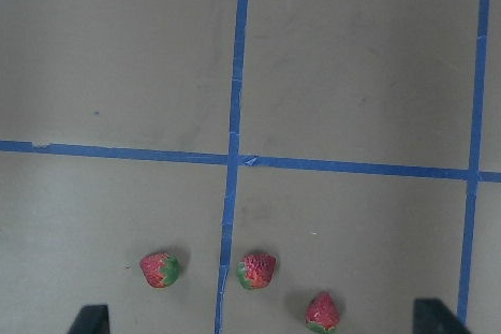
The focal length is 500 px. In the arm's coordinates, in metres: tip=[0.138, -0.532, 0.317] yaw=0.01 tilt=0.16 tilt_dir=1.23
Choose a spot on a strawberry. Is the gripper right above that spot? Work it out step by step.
Strawberry: pixel (255, 269)
Spot straight below the gripper: (219, 210)
Error right in the image ≈ 0.030 m
Error up in the image ≈ -0.050 m
Image right, in the arm's axes = (cos(yaw), sin(yaw)) = (cos(0.01), sin(0.01)) = (1.000, 0.010)
Image up, in the arm's axes = (-sin(yaw), cos(yaw)) = (-0.010, 1.000)
Move = error right × image right + error up × image up = 0.030 × (1.000, 0.010) + (-0.050) × (-0.010, 1.000) = (0.030, -0.050) m
Goal = tip + move = (0.138, -0.532) + (0.030, -0.050) = (0.168, -0.582) m
Length of the move = √(0.030² + (-0.050)²) = 0.058 m
Lined up (within 0.02 m)? 0.058 ≥ 0.02, so no
